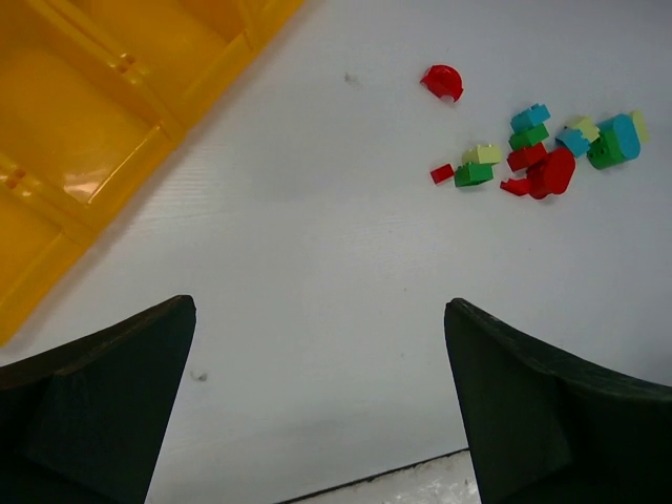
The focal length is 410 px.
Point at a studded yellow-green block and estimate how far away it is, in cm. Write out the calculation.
Location: (484, 154)
Edges: (464, 154), (501, 154)
Apparent span = 501 − 464 = 37 px
Real span ≈ 4.1 cm
Distance from the camera = focal length × real span ÷ apparent span = 410 × 4.1 ÷ 37 = 45.4 cm
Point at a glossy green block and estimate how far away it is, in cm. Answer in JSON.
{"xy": [530, 137], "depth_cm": 49.2}
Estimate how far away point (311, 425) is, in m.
0.425
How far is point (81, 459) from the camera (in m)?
0.084
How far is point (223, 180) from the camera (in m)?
0.416
